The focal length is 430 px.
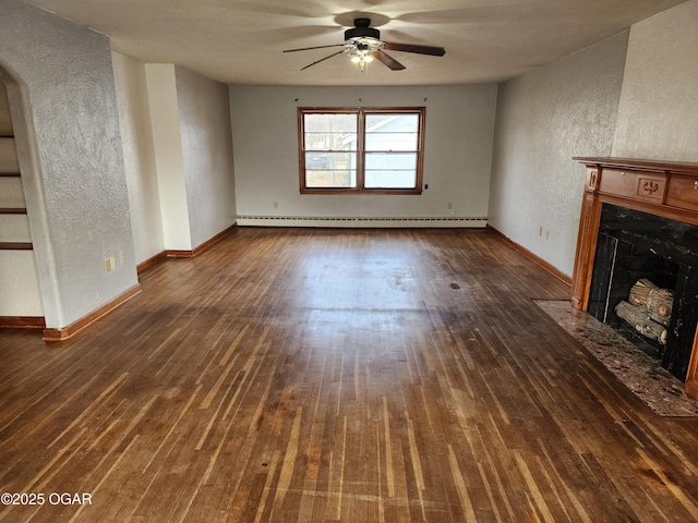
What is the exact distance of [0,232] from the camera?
345 centimetres

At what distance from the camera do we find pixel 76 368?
3.02 meters

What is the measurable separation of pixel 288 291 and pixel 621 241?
10.3 feet

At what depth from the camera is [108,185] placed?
4.05 meters

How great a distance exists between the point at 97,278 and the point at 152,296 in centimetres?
64

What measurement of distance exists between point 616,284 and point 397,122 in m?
5.11

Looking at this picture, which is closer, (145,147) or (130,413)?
(130,413)

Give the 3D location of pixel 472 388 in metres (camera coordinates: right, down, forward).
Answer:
(0.80, 0.82, 2.79)

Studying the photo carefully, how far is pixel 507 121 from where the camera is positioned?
22.7 feet

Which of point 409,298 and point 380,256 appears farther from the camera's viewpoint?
point 380,256

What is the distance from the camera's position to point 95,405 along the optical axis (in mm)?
2588

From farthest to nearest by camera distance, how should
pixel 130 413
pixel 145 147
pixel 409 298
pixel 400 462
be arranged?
pixel 145 147 → pixel 409 298 → pixel 130 413 → pixel 400 462

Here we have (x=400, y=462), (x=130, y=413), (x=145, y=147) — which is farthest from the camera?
(x=145, y=147)

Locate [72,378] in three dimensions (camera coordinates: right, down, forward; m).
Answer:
(-1.85, 0.78, 2.88)

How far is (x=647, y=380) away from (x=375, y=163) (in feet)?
19.2

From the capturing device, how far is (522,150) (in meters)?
6.26

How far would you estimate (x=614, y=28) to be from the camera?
3754 mm

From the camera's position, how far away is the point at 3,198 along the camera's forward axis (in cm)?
343

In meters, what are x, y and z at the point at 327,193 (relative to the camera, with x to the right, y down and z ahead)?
(-0.39, -1.26, 7.98)

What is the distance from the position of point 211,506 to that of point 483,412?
1552 millimetres

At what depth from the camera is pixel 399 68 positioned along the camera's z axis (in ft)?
13.5

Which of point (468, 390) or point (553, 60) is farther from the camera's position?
point (553, 60)

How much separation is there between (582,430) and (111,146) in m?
4.42
